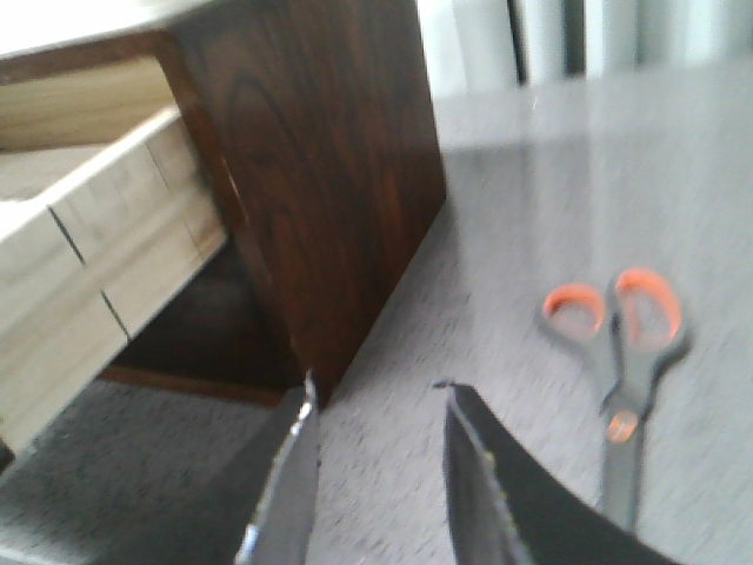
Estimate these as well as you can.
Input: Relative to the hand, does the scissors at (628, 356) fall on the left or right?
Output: Right.
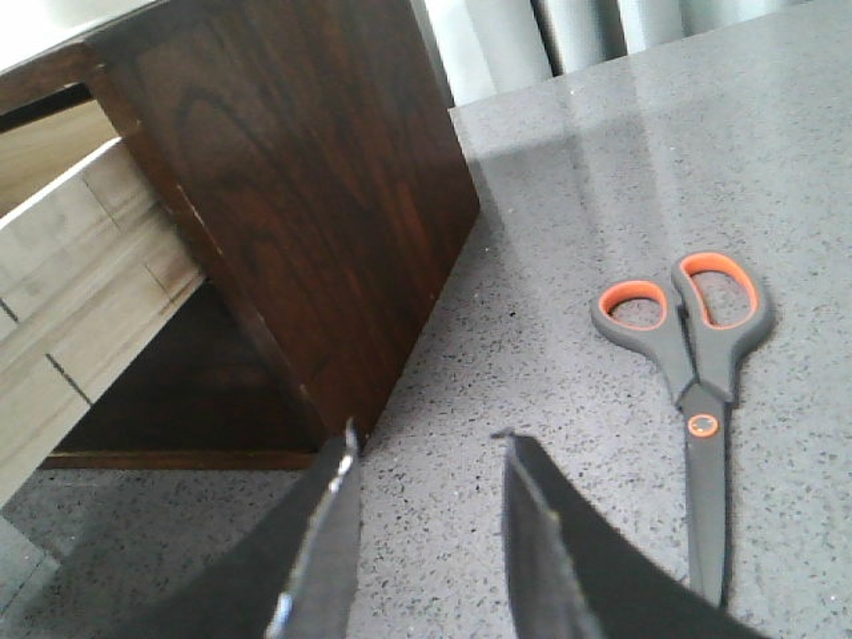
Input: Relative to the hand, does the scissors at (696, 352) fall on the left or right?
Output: Right.
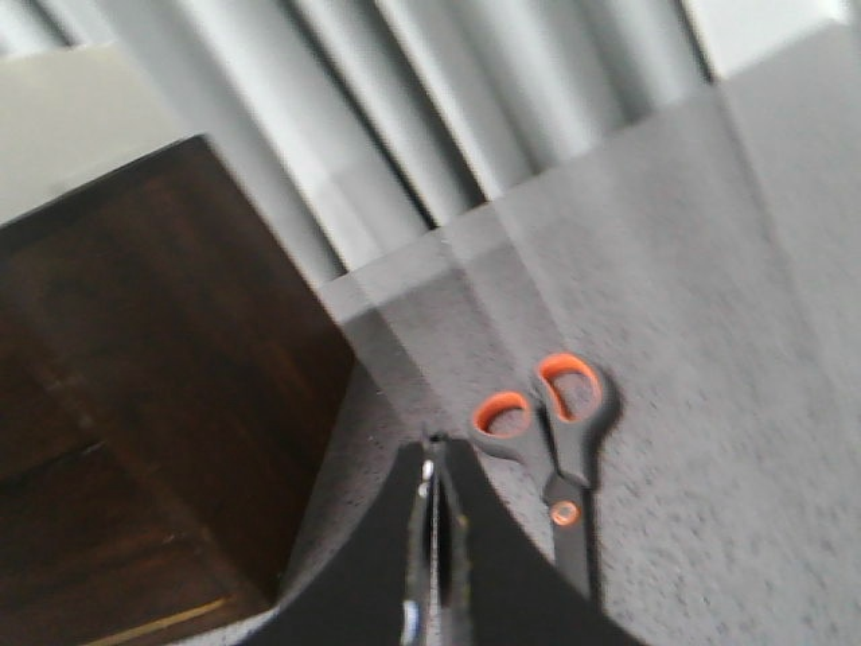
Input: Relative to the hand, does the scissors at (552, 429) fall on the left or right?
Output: Right.
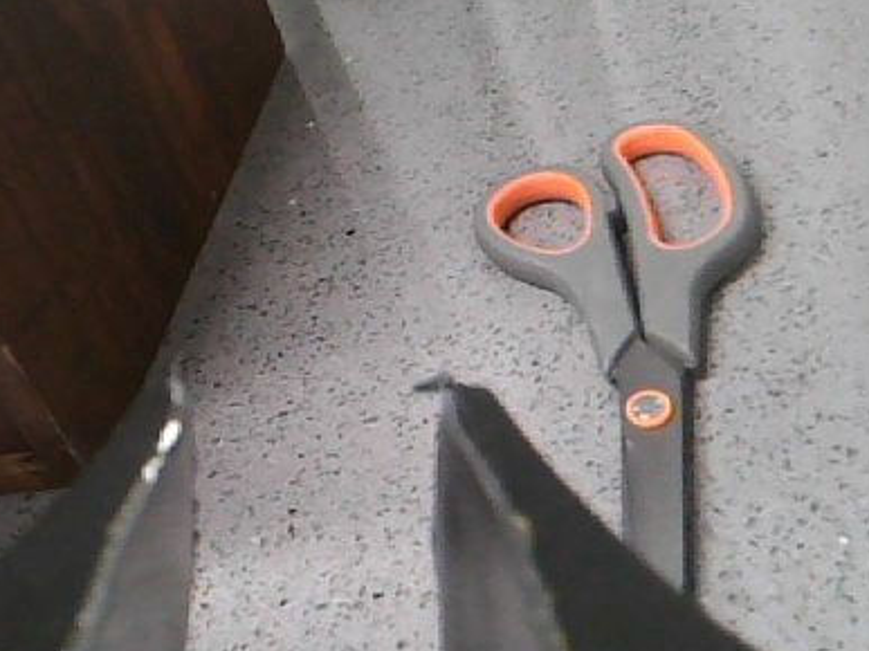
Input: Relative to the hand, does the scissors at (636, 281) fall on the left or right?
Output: Right.
